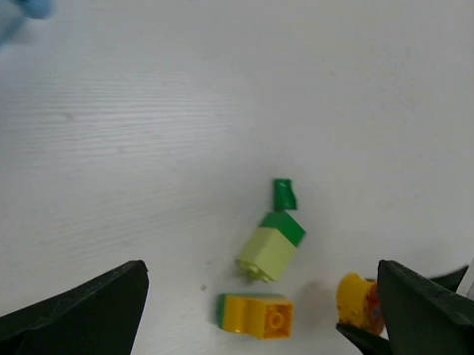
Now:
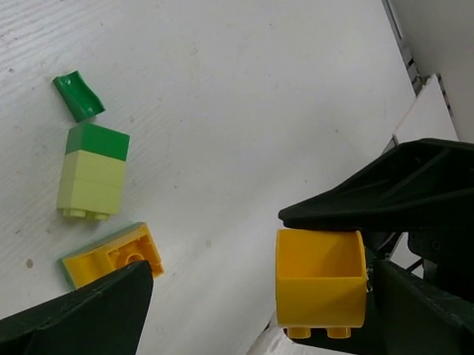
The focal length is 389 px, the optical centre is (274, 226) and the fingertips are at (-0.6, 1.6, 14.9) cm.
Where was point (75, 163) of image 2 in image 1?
[269, 235]
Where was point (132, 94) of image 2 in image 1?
[314, 206]
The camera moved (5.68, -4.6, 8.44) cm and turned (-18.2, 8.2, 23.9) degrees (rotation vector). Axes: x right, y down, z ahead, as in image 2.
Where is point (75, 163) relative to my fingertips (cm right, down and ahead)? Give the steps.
Match in image 1: (269, 235)
Lens distortion: small
Corrected for the turn = (269, 235) rotated by (18.2, -8.2, -23.9) degrees = (190, 124)
Disparity in x = 190 − 75 = 115 px
Pixels from centre = 190 − 274 = -84 px
Depth = (focal length × move right − pixels from centre × move ahead) ÷ disparity = (389 × 5.68 − (-84) × 8.44) ÷ 115 = (2209.52 − (-708.96)) ÷ 115 = 2918.48 ÷ 115 = 25.4 cm
Right of the camera = (x − centre x) × depth ÷ focal length = (75 − 274) × 25.4 ÷ 389 = -13.0 cm
Down from the camera = (y − centre y) × depth ÷ focal length = (163 − 226) × 25.4 ÷ 389 = -4.1 cm
From the fingertips = (right, down, depth) − fingertips = (-13.0, -4.1, 25.4) − (-0.6, 1.6, 14.9) = (-12.4, -5.7, 10.5) cm
Between the fingers? no
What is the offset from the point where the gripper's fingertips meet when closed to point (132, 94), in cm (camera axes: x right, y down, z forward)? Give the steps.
Match in image 1: (314, 206)
Lens distortion: small
Corrected for the turn = (314, 206) rotated by (18.2, -8.2, -23.9) degrees = (221, 75)
Disparity in x = 221 − 132 = 89 px
Pixels from centre = 221 − 274 = -53 px
Depth = (focal length × move right − pixels from centre × move ahead) ÷ disparity = (389 × 5.68 − (-53) × 8.44) ÷ 89 = (2209.52 − (-447.32)) ÷ 89 = 2656.84 ÷ 89 = 29.9 cm
Right of the camera = (x − centre x) × depth ÷ focal length = (132 − 274) × 29.9 ÷ 389 = -10.9 cm
Down from the camera = (y − centre y) × depth ÷ focal length = (94 − 226) × 29.9 ÷ 389 = -10.1 cm
From the fingertips = (right, down, depth) − fingertips = (-10.9, -10.1, 29.9) − (-0.6, 1.6, 14.9) = (-10.3, -11.7, 15.0) cm
Between the fingers? no
